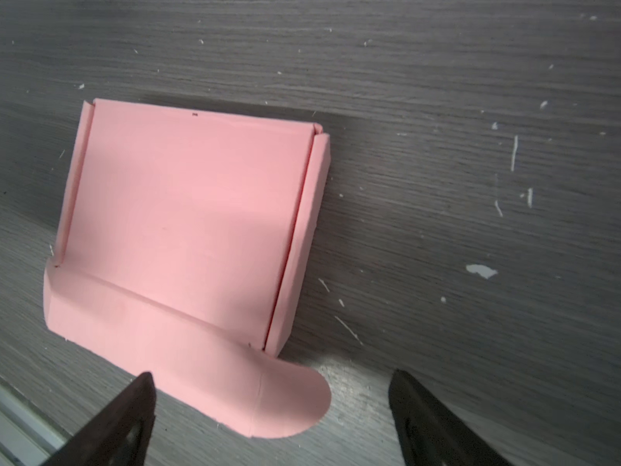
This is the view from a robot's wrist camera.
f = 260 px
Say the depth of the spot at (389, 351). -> The camera is 14.8 centimeters from the spot at (389, 351).
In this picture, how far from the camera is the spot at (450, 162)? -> Depth: 14.7 centimeters.
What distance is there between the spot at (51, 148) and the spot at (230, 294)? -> About 23.7 centimeters, straight-line.
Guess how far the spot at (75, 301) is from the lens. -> I'd estimate 13.5 centimeters.
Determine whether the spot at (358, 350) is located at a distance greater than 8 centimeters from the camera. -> yes
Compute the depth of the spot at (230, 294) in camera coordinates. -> 12.1 centimeters or so.
